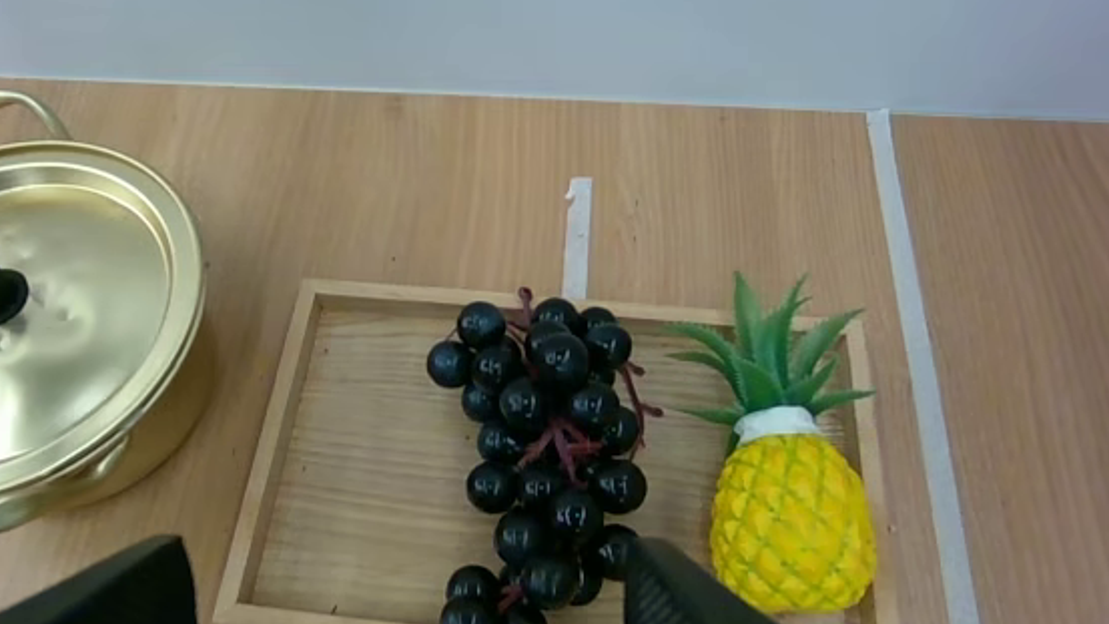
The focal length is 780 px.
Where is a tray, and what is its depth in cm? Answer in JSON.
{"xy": [359, 522], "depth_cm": 33.6}
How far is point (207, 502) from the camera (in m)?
0.352
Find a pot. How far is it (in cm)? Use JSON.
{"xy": [31, 352], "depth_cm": 30.5}
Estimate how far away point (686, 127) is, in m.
0.439
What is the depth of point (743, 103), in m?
0.443
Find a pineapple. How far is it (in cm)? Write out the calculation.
Location: (793, 534)
Opposite edges: (763, 316), (807, 610)
Apparent size = √((807 - 763)² + (610 - 316)²) = 297 px
Actual size ≈ 10.9 cm
Depth = focal length · actual size / apparent size = 780 · 10.9 / 297 = 28.6 cm
